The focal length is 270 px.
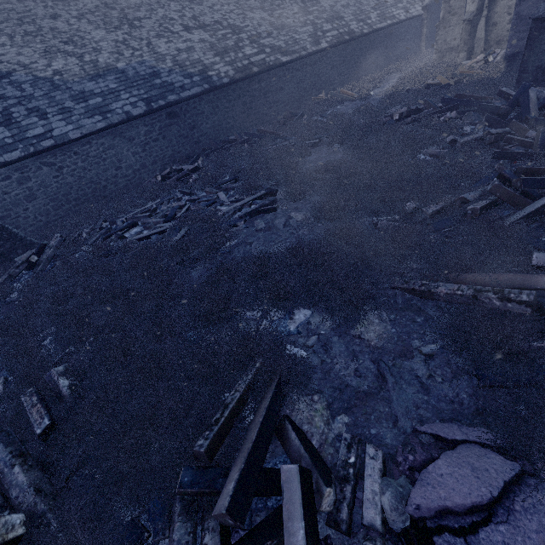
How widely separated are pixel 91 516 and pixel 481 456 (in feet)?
11.3

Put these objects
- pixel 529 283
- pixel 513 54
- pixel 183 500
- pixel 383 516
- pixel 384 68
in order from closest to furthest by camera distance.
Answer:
pixel 383 516
pixel 183 500
pixel 529 283
pixel 513 54
pixel 384 68

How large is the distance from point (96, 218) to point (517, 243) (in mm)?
12447

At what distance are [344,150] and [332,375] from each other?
27.9 ft

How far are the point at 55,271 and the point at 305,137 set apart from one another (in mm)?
9966

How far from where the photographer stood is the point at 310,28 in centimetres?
1709

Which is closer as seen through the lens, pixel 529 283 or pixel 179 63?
pixel 529 283

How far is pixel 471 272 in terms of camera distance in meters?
3.64

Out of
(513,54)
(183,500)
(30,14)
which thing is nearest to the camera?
(183,500)

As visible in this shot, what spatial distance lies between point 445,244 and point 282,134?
11.2 metres

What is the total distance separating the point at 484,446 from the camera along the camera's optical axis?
235 centimetres

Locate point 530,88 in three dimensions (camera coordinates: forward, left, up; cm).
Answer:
(720, -681, 485)

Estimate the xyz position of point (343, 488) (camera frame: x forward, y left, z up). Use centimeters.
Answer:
(238, -62, -189)

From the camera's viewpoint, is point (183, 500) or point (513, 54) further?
point (513, 54)

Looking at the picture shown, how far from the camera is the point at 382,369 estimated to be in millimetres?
3137

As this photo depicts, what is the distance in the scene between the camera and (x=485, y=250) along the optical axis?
385 cm

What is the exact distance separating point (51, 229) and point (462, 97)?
51.0 feet

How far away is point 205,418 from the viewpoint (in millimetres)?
3043

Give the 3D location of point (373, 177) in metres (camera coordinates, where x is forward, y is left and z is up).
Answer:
(6.33, -2.34, 2.20)

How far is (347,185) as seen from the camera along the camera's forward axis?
6.84m

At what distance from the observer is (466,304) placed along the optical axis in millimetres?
3359

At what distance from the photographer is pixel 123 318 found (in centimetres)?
488
